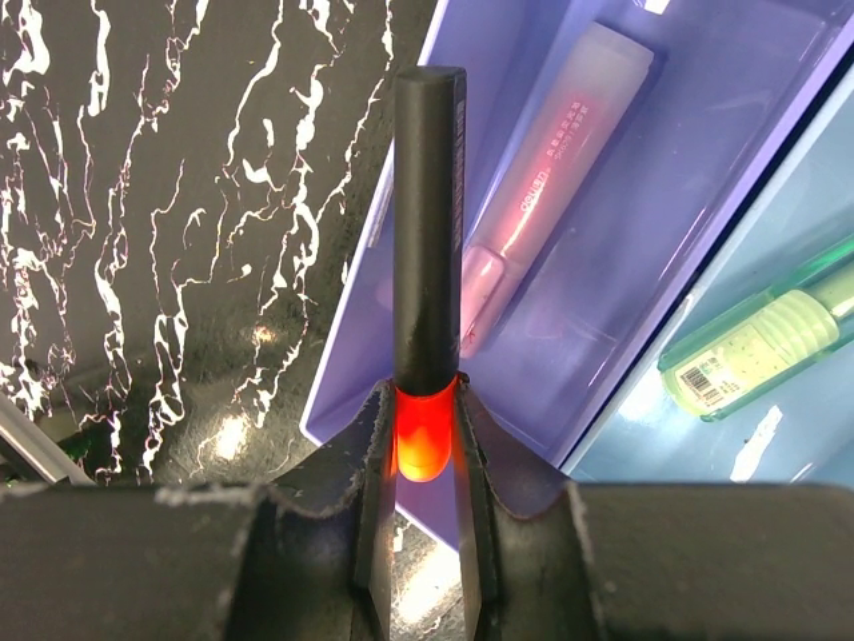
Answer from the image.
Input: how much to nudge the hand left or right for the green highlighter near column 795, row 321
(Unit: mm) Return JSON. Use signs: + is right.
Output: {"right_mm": 105}
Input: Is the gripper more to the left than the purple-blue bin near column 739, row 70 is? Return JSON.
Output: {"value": true}
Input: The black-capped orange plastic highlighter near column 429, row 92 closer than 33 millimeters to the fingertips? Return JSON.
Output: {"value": false}
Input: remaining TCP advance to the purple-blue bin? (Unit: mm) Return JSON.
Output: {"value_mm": 66}
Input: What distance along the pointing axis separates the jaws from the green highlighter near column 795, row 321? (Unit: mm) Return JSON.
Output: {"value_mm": 14}
